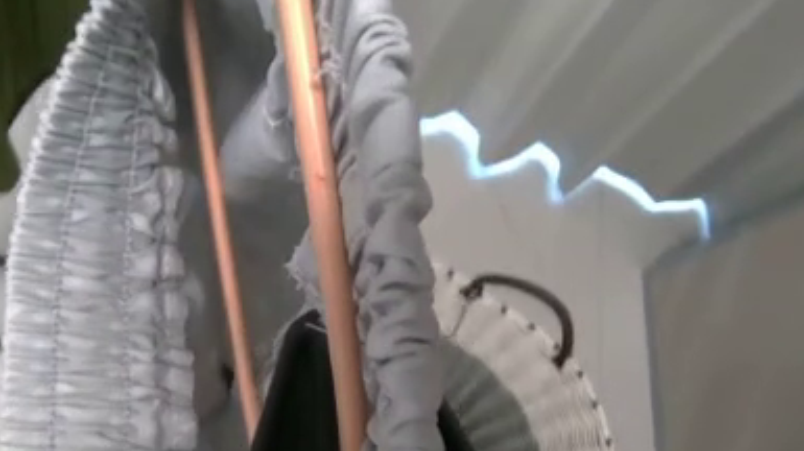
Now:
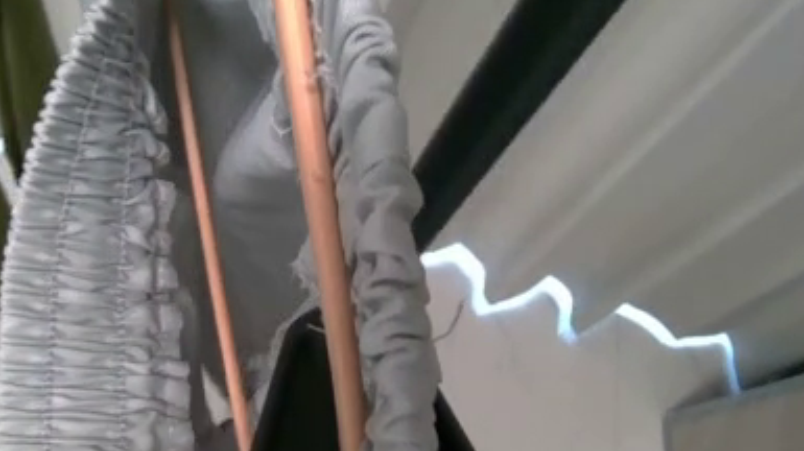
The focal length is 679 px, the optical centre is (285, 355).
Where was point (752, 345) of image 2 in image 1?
[724, 206]
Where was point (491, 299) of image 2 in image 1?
[484, 163]
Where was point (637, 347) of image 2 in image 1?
[619, 209]
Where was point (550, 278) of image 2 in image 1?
[538, 145]
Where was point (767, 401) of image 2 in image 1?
[735, 243]
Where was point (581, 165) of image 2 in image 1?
[563, 14]
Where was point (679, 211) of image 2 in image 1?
[652, 57]
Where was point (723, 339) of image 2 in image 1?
[698, 204]
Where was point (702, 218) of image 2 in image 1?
[673, 62]
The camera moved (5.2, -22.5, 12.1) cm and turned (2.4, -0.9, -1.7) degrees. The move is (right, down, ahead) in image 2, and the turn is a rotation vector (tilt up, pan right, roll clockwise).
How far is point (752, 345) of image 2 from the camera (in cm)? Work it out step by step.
Match in image 1: (724, 206)
Lens distortion: too large to triangulate
Depth ≈ 137.1 cm
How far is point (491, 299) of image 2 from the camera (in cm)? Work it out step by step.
Match in image 1: (484, 163)
Lens distortion: small
With the camera's turn undone = (484, 163) rotated by (-2.4, 0.9, 1.7) degrees = (499, 199)
Parallax in y = 199 - 299 = -100 px
Pixels from centre = 199 - 355 = -156 px
Depth = (focal length * move down - pixels from centre * move ahead) / parallax = (679 * (-22.5) - (-156) * 12.1) / (-100) = (-15277.5 - (-1887.6)) / (-100) = -13389.9 / (-100) = 133.9 cm
